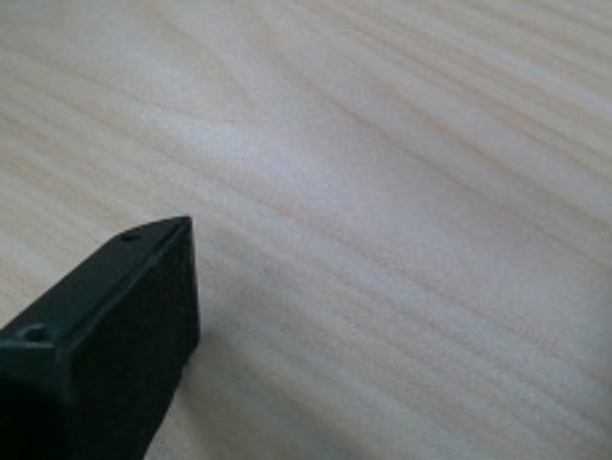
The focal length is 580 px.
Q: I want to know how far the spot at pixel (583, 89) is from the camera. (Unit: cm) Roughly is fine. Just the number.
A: 12
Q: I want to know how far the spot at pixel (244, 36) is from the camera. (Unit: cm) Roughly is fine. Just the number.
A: 14
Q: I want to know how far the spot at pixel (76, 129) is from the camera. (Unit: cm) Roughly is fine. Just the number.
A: 13
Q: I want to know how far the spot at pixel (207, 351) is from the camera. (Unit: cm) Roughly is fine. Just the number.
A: 11
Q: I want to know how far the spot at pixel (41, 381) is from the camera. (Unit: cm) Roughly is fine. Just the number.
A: 6
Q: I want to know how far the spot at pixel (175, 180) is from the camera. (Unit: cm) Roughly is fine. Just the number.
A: 12
